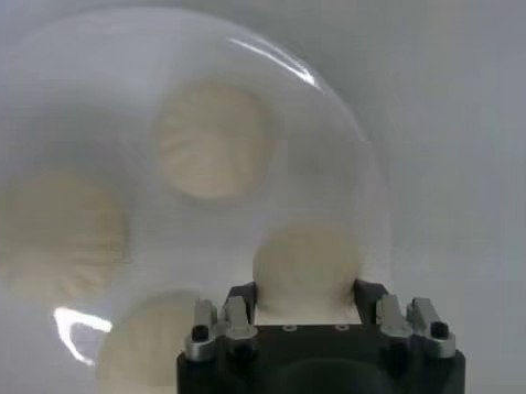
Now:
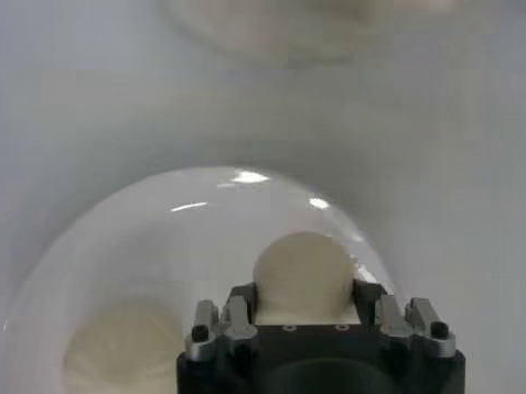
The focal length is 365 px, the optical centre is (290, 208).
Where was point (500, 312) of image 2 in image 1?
[498, 214]
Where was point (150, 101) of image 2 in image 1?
out of view
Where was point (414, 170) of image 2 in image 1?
[401, 46]
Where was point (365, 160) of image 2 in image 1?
[345, 30]
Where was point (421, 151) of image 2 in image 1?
[409, 26]
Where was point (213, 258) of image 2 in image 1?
[167, 125]
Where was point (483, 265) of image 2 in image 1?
[479, 161]
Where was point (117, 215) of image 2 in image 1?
[43, 54]
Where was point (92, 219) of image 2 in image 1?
[9, 53]
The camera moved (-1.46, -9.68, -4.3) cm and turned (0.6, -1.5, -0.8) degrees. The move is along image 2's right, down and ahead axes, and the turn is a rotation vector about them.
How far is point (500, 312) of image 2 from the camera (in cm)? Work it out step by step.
In image 1: (498, 214)
Lens distortion: small
Without the rotation = (498, 214) rotated by (-0.6, 1.5, 0.8) degrees = (511, 221)
Shift in y = 221 − 312 = -91 px
Pixels from centre = 221 − 208 = 13 px
Depth = (focal length × move down − pixels from centre × move ahead) ÷ shift = (365 × (-9.68) − 13 × (-4.3)) ÷ (-91) = (-3533.2 − (-55.9)) ÷ (-91) = -3477.3 ÷ (-91) = 38.2 cm
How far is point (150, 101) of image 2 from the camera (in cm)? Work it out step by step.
In image 1: out of view, so can't triangulate
Estimated depth ≈ 29.2 cm
